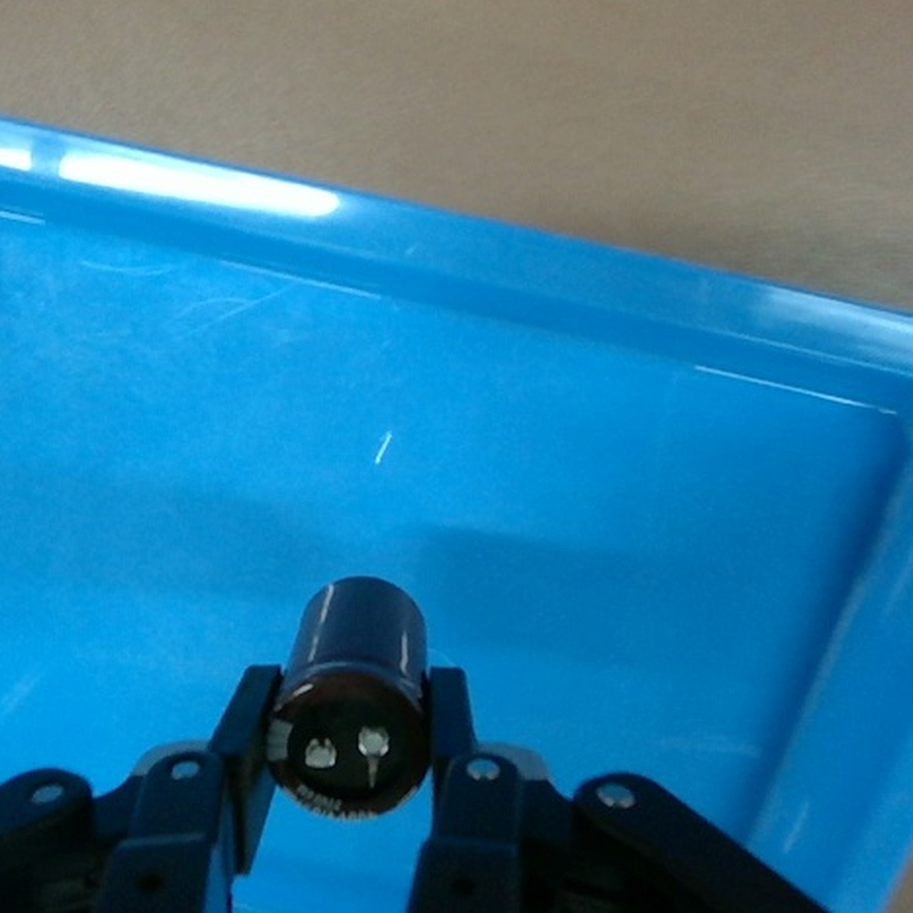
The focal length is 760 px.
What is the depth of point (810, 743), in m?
0.22
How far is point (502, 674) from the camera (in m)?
0.23
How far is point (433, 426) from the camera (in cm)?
21.3
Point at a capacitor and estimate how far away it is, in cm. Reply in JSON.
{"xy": [357, 667], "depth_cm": 13.6}
